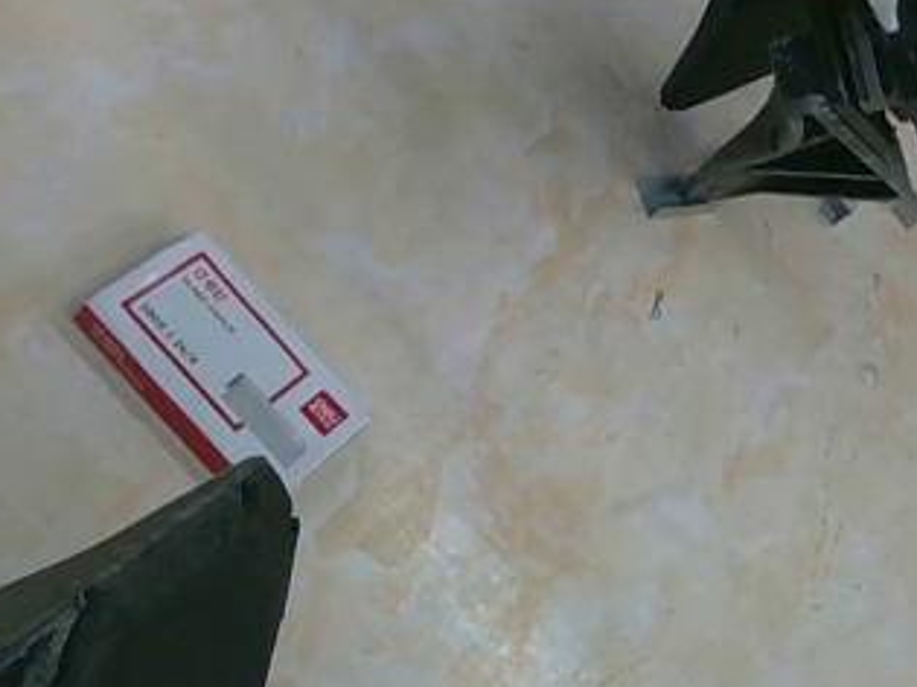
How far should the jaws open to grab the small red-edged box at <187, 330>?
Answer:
It measures about 4.0 centimetres.
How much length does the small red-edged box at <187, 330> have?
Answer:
That's around 6.7 centimetres.
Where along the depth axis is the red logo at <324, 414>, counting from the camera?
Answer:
Close to 29.8 centimetres.
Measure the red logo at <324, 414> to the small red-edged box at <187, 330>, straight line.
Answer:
Looks like 4.0 centimetres.
